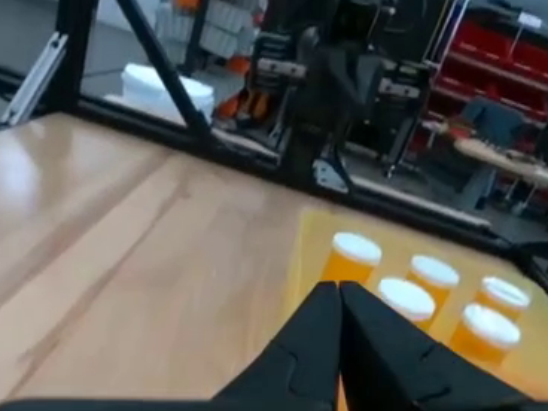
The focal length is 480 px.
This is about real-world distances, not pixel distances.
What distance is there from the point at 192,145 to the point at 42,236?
1.098 ft

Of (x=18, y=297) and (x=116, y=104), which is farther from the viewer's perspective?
(x=116, y=104)

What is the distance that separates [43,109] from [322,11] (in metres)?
0.424

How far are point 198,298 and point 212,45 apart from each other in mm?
2457

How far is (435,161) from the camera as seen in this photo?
320.2 cm

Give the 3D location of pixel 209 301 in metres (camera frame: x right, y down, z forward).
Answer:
(-0.053, 0.079, 0.397)

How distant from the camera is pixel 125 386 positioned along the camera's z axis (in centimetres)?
29.2

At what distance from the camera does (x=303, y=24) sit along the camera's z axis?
1.728 ft

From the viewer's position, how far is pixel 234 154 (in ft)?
2.347

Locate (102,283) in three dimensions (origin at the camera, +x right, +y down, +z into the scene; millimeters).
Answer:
(-134, 61, 378)

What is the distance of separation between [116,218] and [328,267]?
214 mm

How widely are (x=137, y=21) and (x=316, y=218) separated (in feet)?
1.313

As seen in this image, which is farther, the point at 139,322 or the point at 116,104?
the point at 116,104

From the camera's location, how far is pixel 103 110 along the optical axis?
0.724m

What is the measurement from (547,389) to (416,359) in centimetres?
42.0

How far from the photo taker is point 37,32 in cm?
410.9

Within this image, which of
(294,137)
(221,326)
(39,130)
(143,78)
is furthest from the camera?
(143,78)

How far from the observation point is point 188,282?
41.6 cm

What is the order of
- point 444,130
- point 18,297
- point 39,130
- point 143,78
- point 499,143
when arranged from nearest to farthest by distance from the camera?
point 18,297 < point 39,130 < point 143,78 < point 444,130 < point 499,143

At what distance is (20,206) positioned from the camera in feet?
1.454

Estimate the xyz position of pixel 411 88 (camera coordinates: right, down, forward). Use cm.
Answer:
(14.3, -12.1, 49.7)

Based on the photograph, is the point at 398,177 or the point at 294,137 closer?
the point at 294,137

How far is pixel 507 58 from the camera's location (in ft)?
12.123
